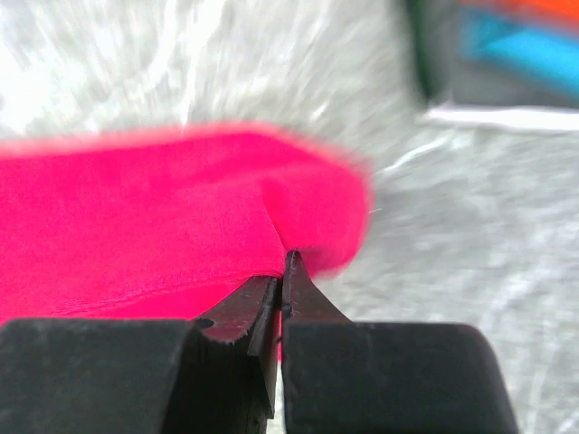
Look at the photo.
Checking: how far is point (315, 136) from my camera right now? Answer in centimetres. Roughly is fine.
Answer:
27 centimetres
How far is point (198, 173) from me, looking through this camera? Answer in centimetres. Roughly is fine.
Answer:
23 centimetres
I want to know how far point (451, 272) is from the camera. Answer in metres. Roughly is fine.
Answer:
0.29 metres
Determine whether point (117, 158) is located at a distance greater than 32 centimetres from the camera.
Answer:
No
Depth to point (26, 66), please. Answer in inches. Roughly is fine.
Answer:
9 inches
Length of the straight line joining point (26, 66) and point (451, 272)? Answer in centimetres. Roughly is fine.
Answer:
34 centimetres
